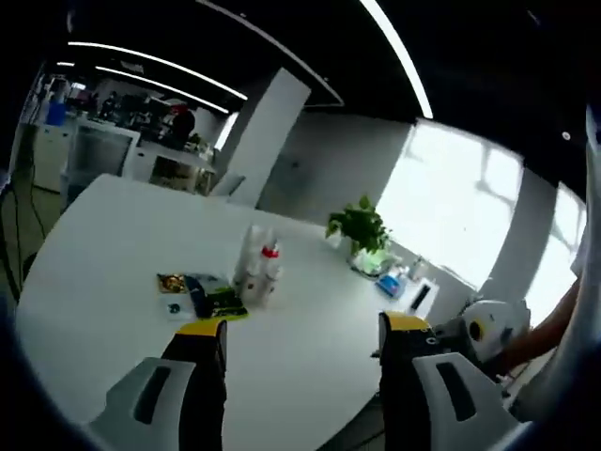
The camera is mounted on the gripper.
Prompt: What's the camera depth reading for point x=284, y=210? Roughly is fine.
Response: About 3.6 m from the camera.

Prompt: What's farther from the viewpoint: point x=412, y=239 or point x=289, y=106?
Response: Point x=289, y=106 is further.

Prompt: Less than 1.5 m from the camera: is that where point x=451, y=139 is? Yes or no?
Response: No

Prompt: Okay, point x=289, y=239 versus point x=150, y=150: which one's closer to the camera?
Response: Point x=289, y=239, I think.

